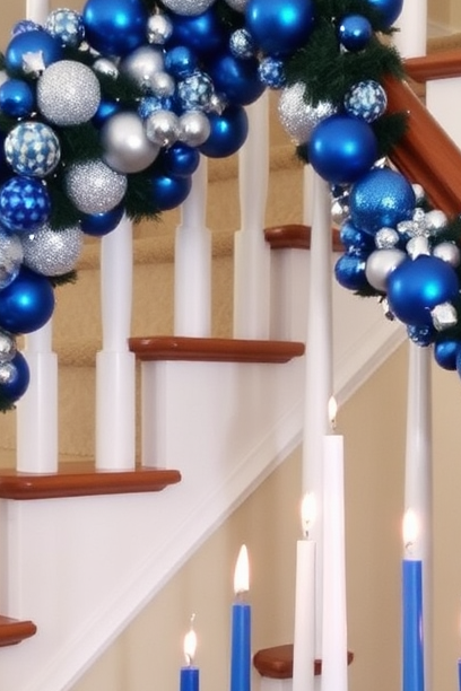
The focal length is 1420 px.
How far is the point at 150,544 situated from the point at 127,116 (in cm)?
56

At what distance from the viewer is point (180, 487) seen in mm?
1785

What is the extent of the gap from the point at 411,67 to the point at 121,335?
22.6 inches

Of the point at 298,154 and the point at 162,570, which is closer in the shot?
the point at 298,154

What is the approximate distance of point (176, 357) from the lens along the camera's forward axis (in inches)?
69.7

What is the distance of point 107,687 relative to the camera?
1741mm

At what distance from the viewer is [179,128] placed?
1.47 meters

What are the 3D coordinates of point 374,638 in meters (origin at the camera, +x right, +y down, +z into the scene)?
(0.28, 0.58, 2.75)

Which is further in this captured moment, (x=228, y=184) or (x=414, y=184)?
(x=228, y=184)

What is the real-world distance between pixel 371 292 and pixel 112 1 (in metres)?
0.39

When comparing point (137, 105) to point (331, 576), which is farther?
point (137, 105)

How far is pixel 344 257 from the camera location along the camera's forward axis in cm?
142

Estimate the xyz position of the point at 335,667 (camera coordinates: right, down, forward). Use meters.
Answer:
(0.08, 0.26, 1.13)

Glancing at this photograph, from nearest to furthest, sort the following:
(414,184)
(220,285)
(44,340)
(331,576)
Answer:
(331,576), (414,184), (44,340), (220,285)

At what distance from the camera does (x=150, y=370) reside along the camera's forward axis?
1.78 meters

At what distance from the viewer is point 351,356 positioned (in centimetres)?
194

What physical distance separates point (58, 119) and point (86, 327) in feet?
3.89

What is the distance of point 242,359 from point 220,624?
350 millimetres

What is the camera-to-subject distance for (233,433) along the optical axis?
1835 millimetres

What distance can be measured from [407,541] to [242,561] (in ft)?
0.48

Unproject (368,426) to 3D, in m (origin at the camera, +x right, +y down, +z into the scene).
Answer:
(0.21, 0.12, 2.17)

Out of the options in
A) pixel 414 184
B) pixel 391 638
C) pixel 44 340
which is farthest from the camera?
pixel 391 638

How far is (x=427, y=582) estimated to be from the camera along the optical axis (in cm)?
150
